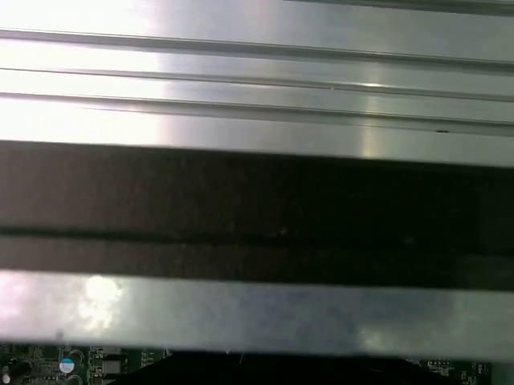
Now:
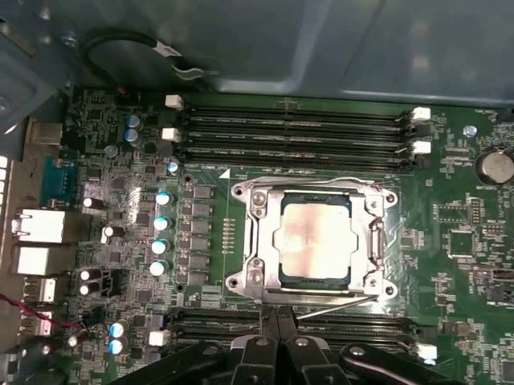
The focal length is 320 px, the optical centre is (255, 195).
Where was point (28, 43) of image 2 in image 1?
out of view
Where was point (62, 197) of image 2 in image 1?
out of view
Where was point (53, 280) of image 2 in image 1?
out of view
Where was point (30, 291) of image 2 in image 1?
out of view
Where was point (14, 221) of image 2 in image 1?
out of view
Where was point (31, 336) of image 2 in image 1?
out of view
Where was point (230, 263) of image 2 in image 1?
out of view
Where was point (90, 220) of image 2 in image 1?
out of view
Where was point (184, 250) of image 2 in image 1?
out of view
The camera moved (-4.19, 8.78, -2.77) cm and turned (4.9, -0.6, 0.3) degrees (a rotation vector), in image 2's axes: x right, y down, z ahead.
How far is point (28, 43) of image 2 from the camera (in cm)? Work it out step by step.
In image 1: out of view, so can't triangulate
Depth ~ 13.1 cm
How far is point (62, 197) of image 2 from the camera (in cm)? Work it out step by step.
In image 1: out of view, so can't triangulate
Depth ~ 19.1 cm
